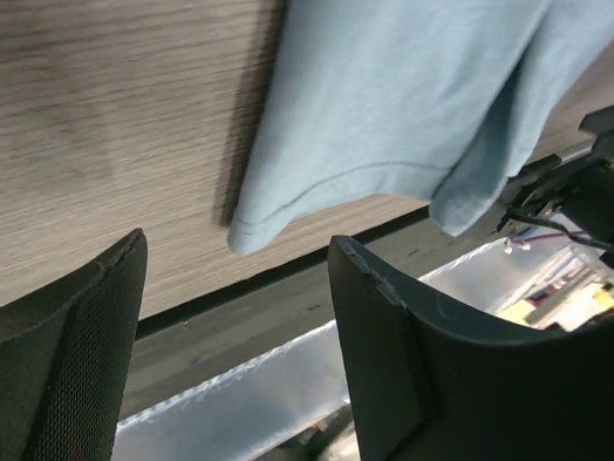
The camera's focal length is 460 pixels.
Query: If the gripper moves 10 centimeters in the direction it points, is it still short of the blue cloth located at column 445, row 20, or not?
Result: Nope
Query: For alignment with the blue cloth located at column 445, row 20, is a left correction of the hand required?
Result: Nope
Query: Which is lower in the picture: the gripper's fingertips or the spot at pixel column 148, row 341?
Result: The spot at pixel column 148, row 341
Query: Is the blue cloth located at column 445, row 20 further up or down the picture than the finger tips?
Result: Up
